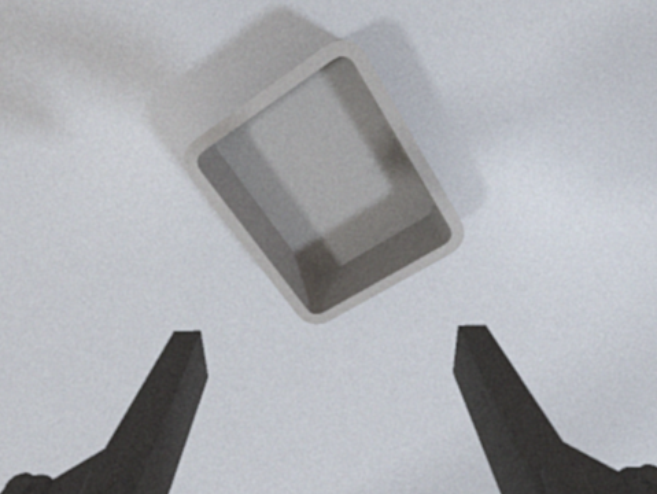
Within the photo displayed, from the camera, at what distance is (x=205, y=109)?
257 mm

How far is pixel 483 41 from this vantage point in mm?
246

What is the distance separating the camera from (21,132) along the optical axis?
0.26 meters

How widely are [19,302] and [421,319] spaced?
27.0 centimetres

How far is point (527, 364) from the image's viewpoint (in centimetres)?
32.8

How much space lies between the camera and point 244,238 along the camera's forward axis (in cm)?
23.6

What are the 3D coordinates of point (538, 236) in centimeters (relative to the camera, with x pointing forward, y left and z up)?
(29.0, -13.0, 0.6)

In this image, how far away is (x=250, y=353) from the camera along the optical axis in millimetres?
322

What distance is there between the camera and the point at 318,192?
27.4cm

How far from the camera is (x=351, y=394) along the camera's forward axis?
0.34m

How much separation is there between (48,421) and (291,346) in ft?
0.65

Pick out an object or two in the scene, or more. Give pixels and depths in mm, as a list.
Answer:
- tray [327, 185]: 272 mm

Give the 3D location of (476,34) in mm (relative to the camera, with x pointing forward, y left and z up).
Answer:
(244, -77, 111)
